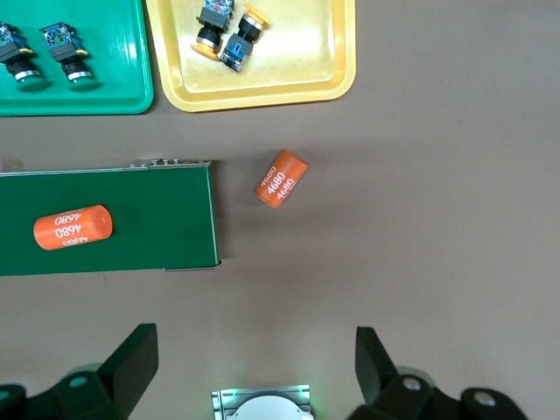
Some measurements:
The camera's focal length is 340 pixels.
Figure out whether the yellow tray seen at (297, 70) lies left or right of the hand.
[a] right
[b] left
[a] right
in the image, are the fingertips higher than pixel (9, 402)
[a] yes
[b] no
[a] yes
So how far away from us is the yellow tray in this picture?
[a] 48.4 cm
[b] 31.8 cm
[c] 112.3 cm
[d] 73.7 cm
[a] 48.4 cm
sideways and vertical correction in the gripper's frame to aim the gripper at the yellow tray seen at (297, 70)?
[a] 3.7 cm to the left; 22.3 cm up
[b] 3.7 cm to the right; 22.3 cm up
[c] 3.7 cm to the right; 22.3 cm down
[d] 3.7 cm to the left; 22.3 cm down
[b] 3.7 cm to the right; 22.3 cm up
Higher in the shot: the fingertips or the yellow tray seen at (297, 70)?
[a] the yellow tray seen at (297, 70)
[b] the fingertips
[a] the yellow tray seen at (297, 70)
